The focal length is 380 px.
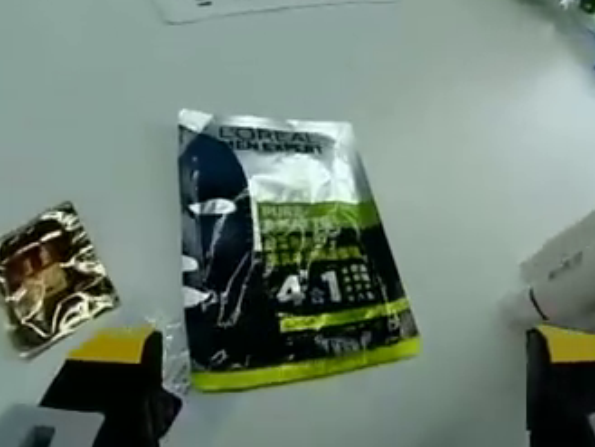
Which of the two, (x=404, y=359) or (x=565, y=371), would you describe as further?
(x=404, y=359)

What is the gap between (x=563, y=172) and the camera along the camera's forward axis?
0.33m

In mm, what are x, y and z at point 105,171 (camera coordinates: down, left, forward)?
(-25, 110, 197)

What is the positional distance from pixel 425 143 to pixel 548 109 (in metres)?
0.25

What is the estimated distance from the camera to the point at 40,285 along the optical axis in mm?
157

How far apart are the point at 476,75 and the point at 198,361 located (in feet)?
1.26

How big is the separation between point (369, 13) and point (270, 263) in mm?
305

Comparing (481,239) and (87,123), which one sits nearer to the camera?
(87,123)

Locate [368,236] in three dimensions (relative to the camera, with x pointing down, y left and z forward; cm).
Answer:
(0.8, -4.1, 22.1)

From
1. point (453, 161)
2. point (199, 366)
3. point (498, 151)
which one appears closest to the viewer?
point (199, 366)

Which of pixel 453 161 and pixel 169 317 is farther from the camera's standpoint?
pixel 453 161

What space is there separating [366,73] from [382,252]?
16.7 cm

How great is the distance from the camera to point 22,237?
0.16 metres

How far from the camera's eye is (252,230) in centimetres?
20.4

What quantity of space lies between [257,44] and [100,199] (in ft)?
0.58

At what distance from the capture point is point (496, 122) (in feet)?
1.08

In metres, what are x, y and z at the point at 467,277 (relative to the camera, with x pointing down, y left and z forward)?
(0.038, -0.109, 0.231)

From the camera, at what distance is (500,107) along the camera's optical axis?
34.4cm

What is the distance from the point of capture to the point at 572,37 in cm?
62.8

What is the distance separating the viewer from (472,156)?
290mm

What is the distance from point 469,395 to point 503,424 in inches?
1.34

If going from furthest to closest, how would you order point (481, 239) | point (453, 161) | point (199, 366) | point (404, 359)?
point (453, 161), point (481, 239), point (404, 359), point (199, 366)

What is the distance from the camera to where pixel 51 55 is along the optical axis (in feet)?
0.72
